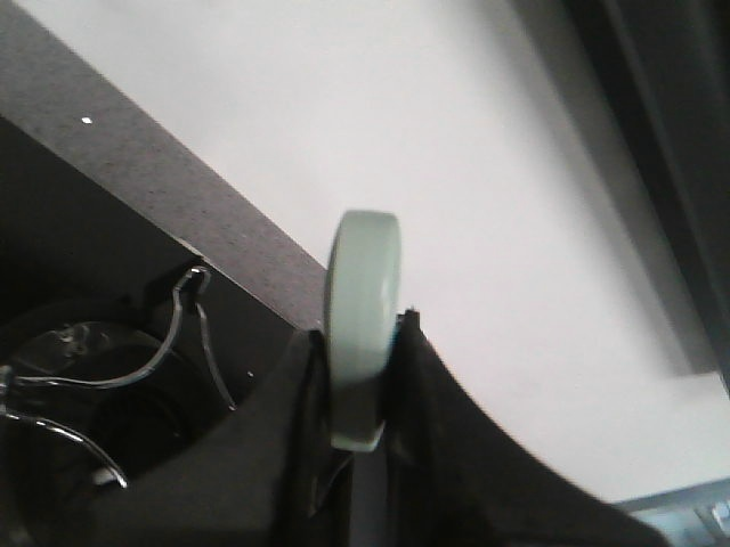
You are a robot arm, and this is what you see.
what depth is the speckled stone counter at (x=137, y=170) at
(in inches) 16.2 inches, roughly.
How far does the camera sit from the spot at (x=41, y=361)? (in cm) Roughly 27.3 centimetres from the viewpoint.
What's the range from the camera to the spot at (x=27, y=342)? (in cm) 27.4 centimetres, roughly.
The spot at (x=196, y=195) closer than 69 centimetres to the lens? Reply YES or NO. YES.
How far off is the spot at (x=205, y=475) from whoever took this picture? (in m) Close to 0.066 metres.
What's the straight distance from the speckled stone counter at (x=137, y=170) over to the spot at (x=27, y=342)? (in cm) 17.2 centimetres or so.
